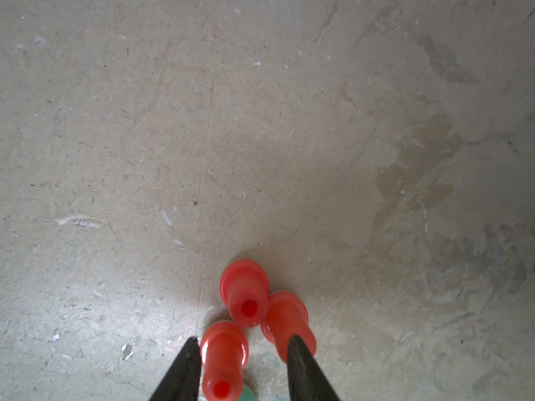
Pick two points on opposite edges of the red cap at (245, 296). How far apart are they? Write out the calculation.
Actual size ≈ 3.3 cm
Edge pixels: (245, 259), (245, 327)
Size in pixels = 327 - 259 = 68 px
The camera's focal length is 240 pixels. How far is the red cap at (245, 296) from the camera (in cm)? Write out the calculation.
Depth = focal length * actual size / size in pixels = 240 * 3.3 / 68 = 11.6 cm
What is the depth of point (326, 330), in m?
0.14
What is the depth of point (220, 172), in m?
0.13
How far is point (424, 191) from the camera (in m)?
0.14
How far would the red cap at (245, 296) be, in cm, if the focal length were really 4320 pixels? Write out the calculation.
Depth = focal length * actual size / size in pixels = 4320 * 3.3 / 68 = 209.6 cm
